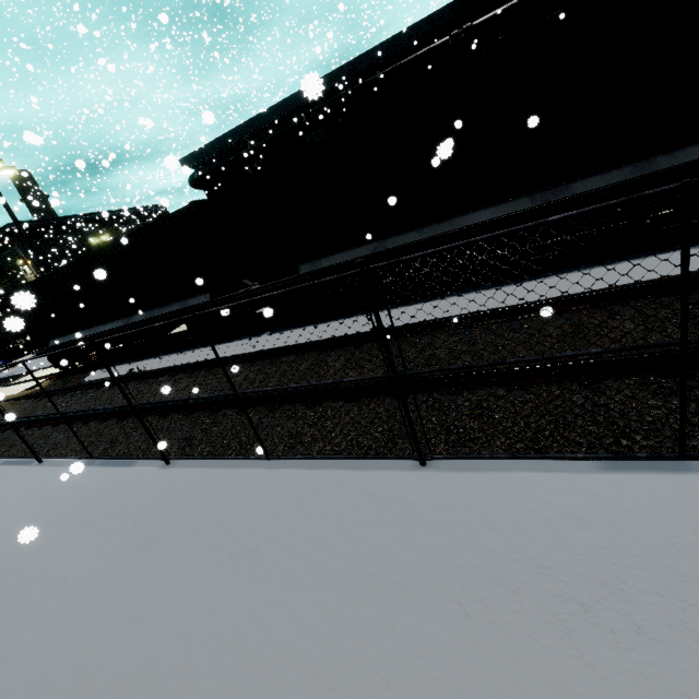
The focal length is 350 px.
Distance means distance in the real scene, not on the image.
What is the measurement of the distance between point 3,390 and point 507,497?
81.3 ft

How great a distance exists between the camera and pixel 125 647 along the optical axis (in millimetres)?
3260

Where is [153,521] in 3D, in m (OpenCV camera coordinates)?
(-2.65, 2.32, 4.72)

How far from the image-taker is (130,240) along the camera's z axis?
11.0m

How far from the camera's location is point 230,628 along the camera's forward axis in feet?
10.2

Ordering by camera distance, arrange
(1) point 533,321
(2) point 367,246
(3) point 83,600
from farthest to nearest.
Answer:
(2) point 367,246, (1) point 533,321, (3) point 83,600

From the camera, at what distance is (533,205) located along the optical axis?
666 cm

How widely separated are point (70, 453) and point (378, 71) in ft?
78.3

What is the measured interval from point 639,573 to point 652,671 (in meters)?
0.50

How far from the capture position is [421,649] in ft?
8.23

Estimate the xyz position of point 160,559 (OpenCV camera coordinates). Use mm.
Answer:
(-2264, 2512, 4176)

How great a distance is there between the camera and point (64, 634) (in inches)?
142

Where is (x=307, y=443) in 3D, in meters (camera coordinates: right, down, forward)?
(-0.56, 1.26, 4.66)

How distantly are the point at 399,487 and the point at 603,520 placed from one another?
1.70m

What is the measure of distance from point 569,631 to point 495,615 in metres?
0.47

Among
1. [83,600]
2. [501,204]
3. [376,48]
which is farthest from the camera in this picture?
[376,48]

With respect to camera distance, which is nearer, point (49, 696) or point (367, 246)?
point (49, 696)

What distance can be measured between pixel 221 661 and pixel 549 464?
3259mm

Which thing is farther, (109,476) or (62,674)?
(109,476)

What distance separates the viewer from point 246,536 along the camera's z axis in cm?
394

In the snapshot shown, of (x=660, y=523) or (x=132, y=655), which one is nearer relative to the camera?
(x=660, y=523)

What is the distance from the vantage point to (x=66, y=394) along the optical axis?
1212 centimetres

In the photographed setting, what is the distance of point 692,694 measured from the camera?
5.95 ft
